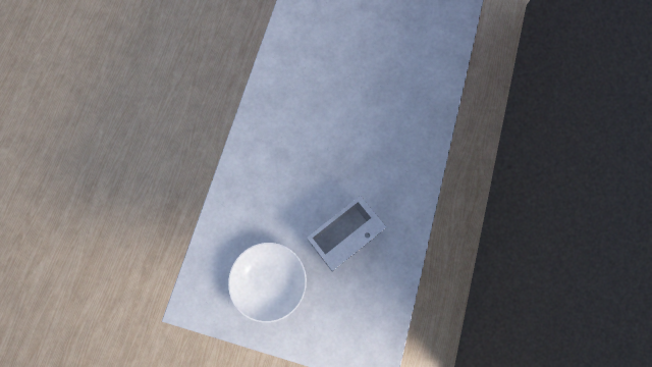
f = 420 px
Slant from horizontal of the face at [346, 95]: 0°
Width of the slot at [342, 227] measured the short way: 1.8 in
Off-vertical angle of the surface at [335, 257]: 90°
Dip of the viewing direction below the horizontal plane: 77°
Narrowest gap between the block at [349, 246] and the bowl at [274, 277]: 1.6 in
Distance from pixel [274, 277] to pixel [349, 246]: 7.9 in
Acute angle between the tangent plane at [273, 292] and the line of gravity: 90°
